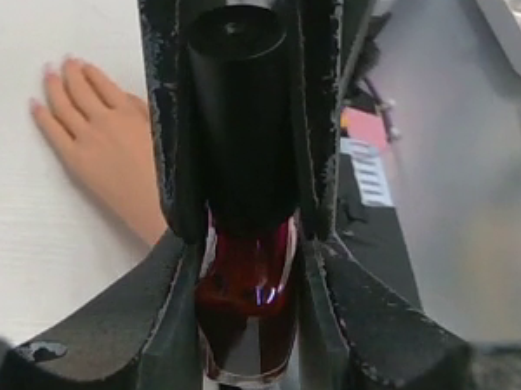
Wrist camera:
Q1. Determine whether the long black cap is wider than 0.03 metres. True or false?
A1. False.

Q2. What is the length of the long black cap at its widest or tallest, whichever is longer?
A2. About 0.036 metres.

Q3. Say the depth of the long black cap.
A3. About 0.096 metres.

